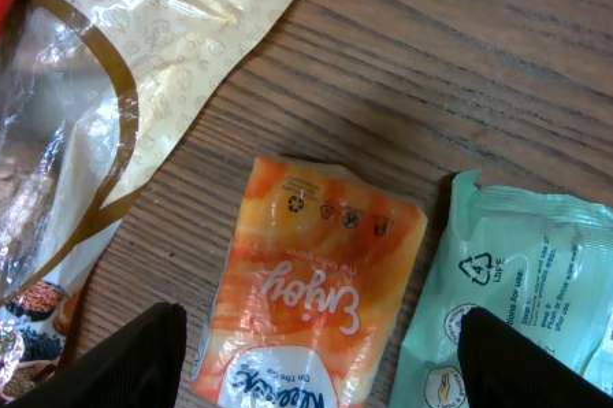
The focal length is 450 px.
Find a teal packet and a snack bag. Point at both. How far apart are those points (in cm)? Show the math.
Teal packet: pixel (612, 293), depth ≈ 11.9 cm
Snack bag: pixel (326, 232), depth ≈ 12.3 cm
Difference across the image ≈ 7.9 cm
Depth difference = 12.3 − 11.9 = 0.4 cm
Distance = √(difference across the image² + depth difference²) = √(7.9² + 0.4²) = 7.9 cm
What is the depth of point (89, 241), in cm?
15.2
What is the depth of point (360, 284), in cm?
12.2
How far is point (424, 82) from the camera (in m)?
0.14
